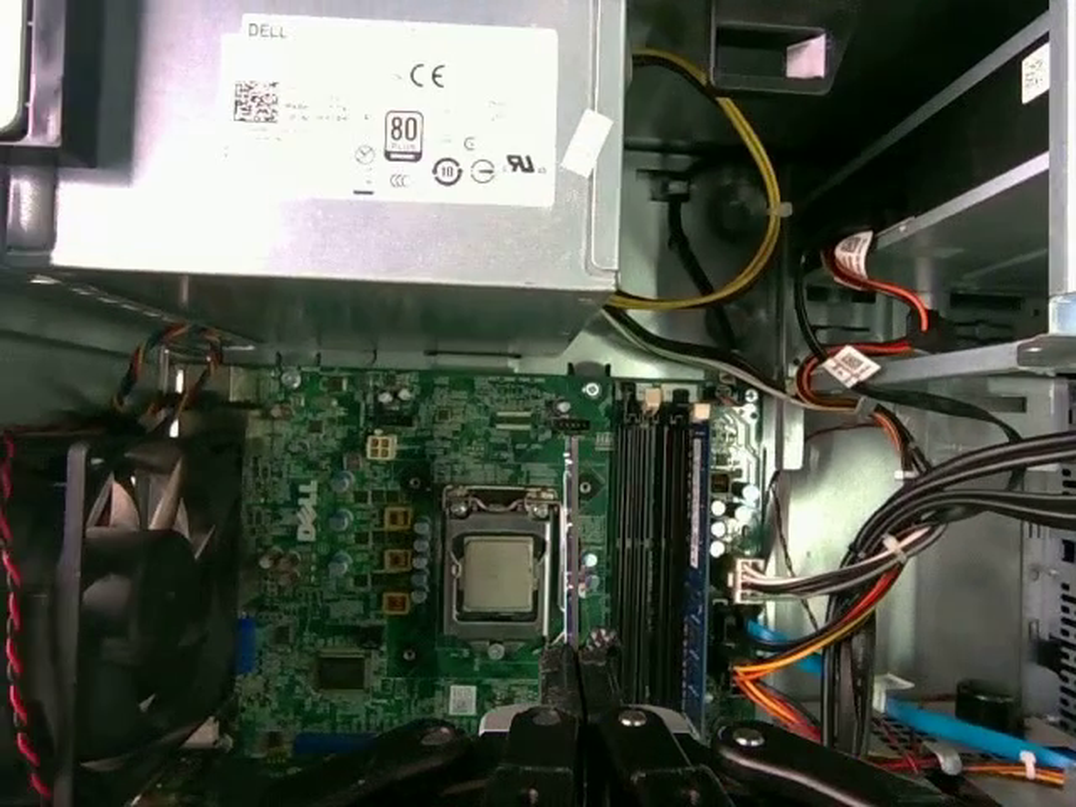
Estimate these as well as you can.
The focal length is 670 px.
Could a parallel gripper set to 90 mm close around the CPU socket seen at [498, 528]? Yes
